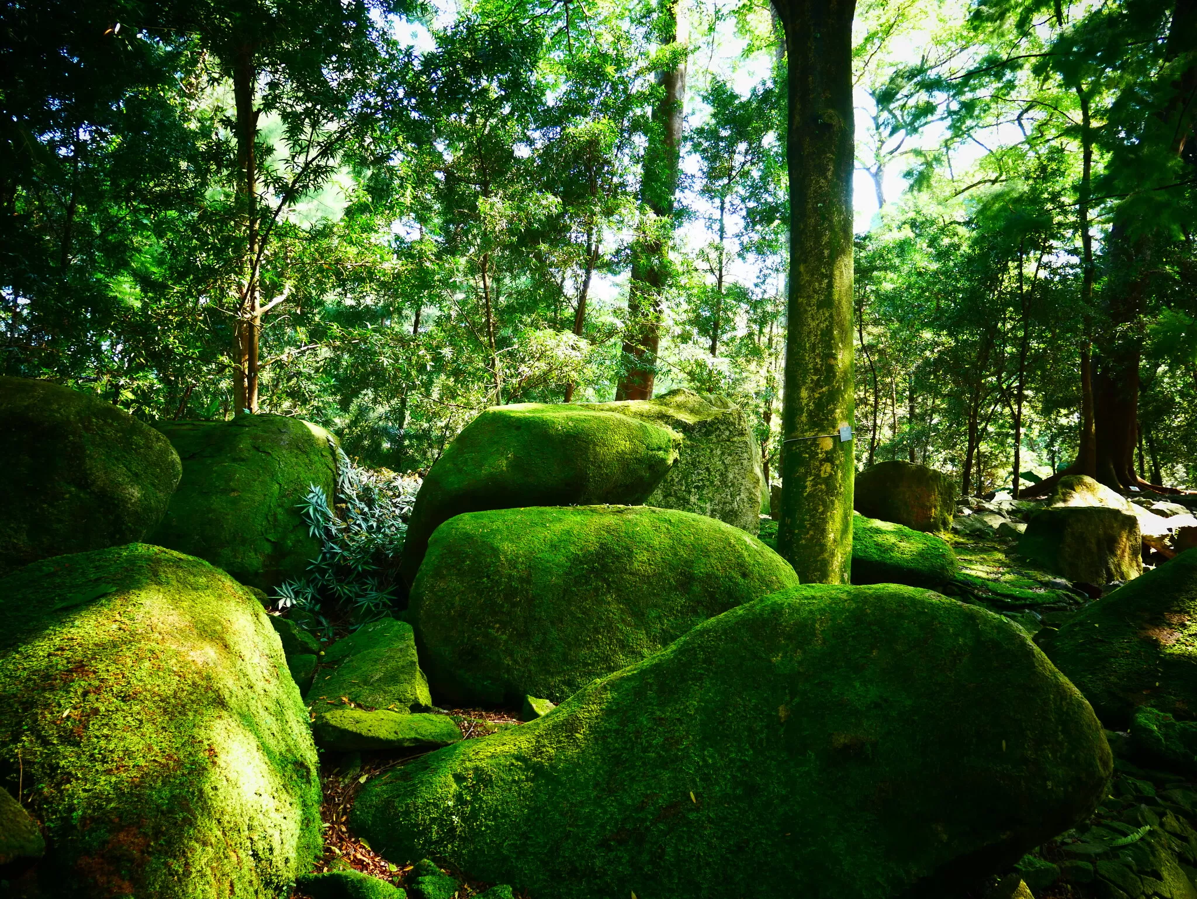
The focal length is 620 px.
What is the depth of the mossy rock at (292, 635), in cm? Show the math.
Edge pixels: (269, 617), (320, 652)
Actual size ≈ 37.3 cm
Size in the image = √((320 − 269)² + (652 − 617)²) = 62 px
Depth = focal length × actual size ÷ size in the image = 620 × 37.3 ÷ 62 = 373.0 cm
